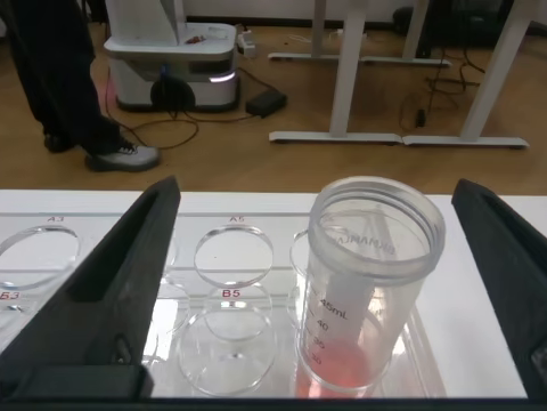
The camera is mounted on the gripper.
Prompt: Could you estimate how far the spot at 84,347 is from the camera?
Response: Approximately 0.08 metres.

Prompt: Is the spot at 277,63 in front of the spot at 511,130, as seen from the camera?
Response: No.

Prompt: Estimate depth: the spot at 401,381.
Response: Approximately 0.17 metres.

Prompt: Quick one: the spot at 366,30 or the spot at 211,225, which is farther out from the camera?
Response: The spot at 366,30.

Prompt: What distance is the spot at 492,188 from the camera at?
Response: Approximately 1.41 metres.

